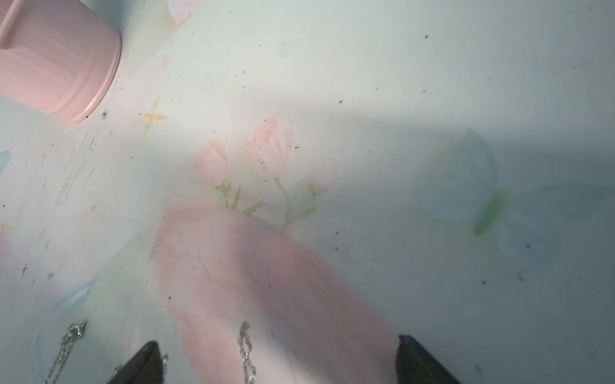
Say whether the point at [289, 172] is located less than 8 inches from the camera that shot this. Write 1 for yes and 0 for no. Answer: 1
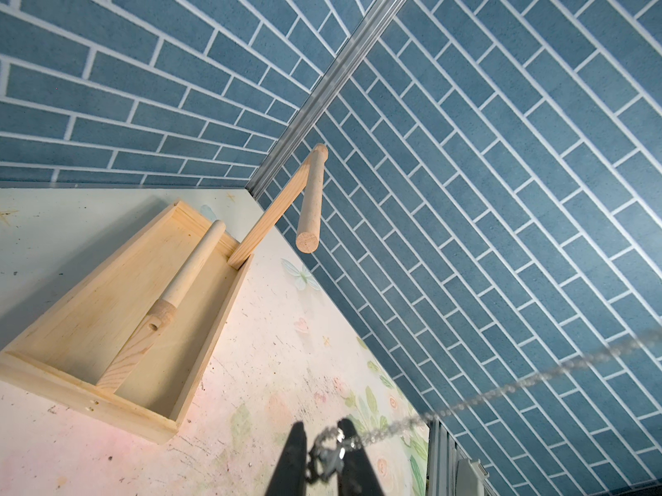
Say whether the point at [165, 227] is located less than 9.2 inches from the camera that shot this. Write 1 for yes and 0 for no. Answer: 0
